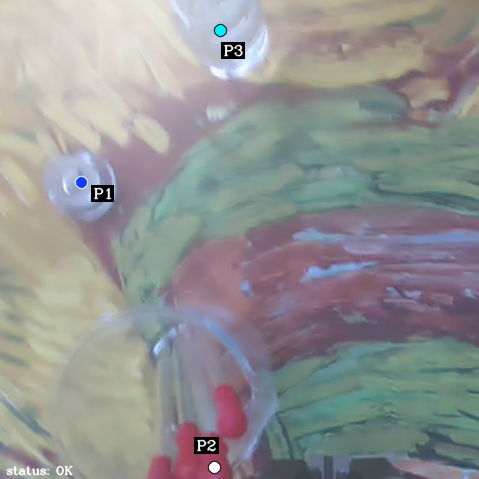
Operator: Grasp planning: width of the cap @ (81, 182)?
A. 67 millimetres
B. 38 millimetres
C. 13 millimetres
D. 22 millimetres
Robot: B. 38 millimetres
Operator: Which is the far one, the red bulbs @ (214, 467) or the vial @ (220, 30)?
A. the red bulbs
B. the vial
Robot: B. the vial
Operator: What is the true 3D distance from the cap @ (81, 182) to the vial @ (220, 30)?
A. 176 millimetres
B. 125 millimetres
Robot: B. 125 millimetres
